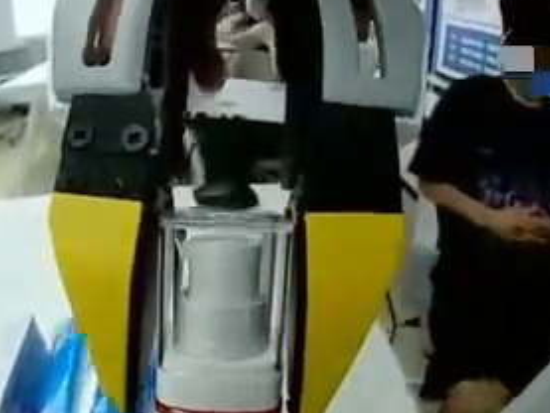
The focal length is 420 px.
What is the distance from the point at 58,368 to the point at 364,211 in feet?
0.946

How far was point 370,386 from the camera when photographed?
0.361 metres

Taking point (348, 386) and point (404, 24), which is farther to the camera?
point (348, 386)

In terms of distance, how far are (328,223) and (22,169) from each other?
3054 millimetres

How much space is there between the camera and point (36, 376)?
0.916 ft

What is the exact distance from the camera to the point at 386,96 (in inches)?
3.33

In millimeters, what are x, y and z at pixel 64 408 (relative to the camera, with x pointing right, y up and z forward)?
(-143, -136, 239)

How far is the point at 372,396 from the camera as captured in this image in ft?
1.148

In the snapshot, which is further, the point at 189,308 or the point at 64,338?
the point at 64,338

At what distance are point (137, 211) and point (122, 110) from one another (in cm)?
2.2

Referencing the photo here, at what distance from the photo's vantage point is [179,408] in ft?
0.246

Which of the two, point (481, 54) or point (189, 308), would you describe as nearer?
point (189, 308)

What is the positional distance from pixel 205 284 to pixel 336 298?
2.5 centimetres

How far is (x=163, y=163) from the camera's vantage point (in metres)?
0.083

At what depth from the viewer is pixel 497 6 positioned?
1596 mm

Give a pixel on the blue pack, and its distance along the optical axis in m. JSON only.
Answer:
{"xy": [60, 404], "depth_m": 0.241}

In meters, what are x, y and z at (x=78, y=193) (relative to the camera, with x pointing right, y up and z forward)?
(-0.038, 0.004, 0.076)

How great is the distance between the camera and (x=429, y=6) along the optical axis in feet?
6.953
